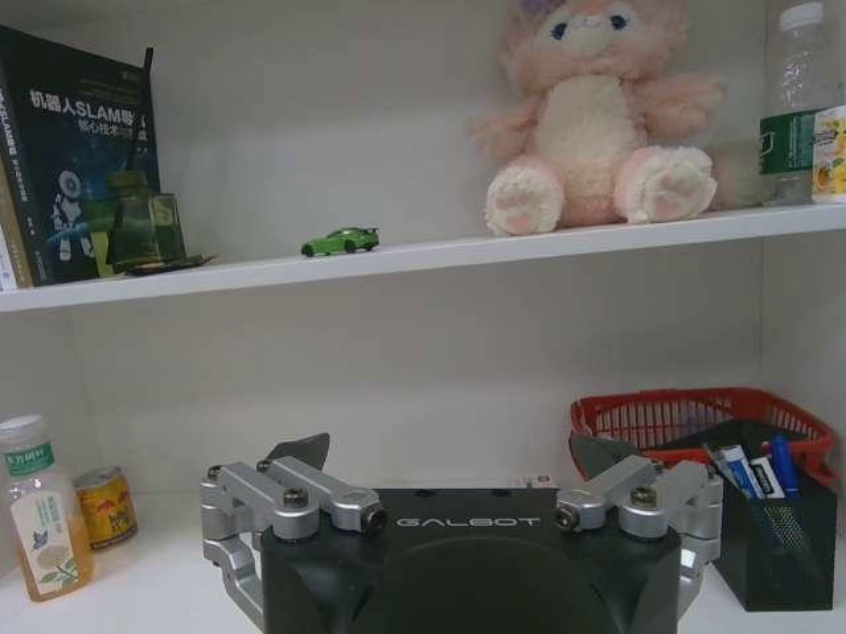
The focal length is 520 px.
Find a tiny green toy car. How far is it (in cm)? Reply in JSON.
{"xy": [341, 242], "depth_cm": 50.5}
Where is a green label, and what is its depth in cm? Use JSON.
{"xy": [31, 460], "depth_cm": 56.3}
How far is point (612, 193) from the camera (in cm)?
50.7
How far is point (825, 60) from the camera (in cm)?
48.0
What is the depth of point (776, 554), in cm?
44.5
